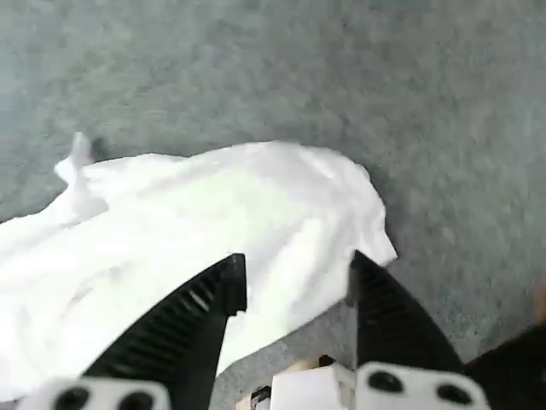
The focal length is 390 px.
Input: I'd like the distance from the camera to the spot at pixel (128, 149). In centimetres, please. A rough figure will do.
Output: The spot at pixel (128, 149) is at a depth of 26 cm.
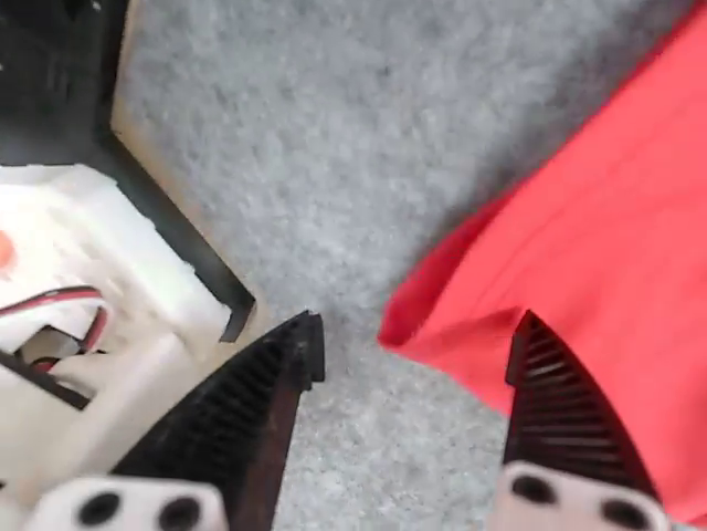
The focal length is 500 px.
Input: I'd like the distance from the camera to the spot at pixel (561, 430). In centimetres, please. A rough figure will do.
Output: The spot at pixel (561, 430) is at a depth of 9 cm.
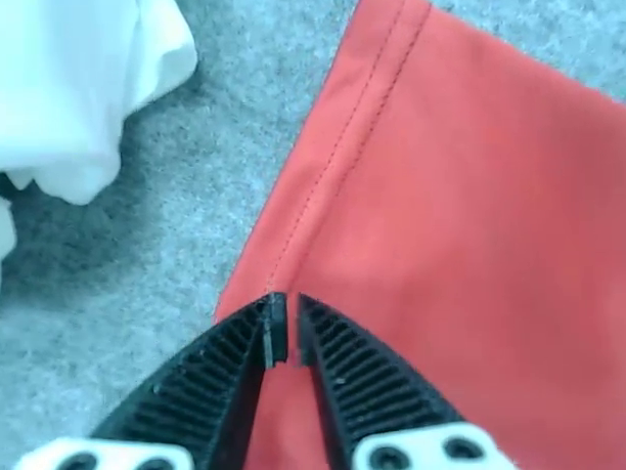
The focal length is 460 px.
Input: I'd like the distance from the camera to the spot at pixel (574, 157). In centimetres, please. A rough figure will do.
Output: The spot at pixel (574, 157) is at a depth of 14 cm.
